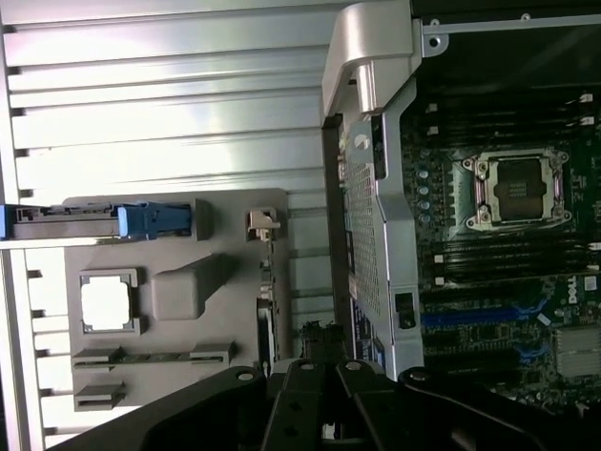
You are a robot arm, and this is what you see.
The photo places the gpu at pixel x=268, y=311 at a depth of 11.6 inches.
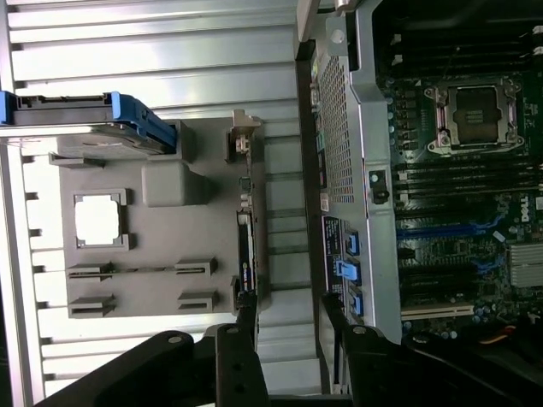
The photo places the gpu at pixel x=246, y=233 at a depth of 11.2 inches.
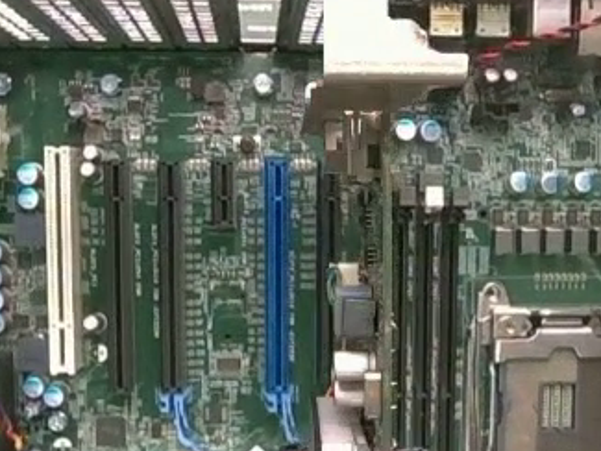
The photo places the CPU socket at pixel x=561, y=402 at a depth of 11.6 inches.
